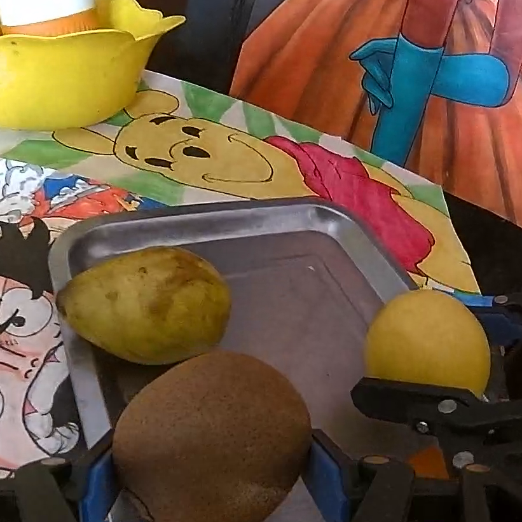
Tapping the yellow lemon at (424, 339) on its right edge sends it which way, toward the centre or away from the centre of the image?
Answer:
Toward the centre
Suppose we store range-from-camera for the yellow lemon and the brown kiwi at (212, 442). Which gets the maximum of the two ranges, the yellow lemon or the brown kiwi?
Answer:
The yellow lemon
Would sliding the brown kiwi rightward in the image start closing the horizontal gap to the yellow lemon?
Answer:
Yes
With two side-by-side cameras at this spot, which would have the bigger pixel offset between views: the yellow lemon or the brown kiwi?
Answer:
The brown kiwi
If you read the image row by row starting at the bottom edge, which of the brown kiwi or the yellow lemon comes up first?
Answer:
The brown kiwi
